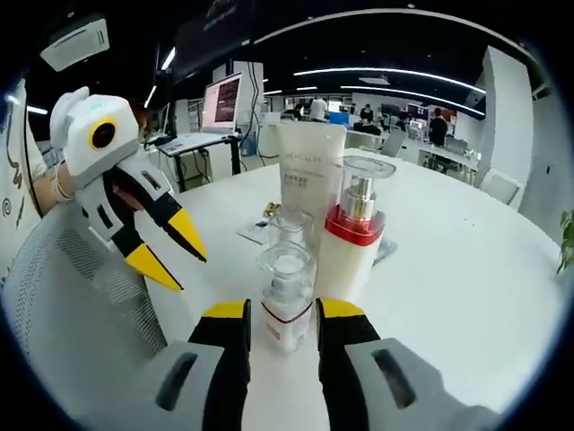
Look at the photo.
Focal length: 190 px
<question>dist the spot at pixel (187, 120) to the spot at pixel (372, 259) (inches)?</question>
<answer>239.5 in</answer>
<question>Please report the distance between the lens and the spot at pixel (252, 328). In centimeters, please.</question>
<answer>17.5 cm</answer>
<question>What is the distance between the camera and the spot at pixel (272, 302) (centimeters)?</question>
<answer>11.1 cm</answer>
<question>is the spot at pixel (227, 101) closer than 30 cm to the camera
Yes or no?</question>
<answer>no</answer>
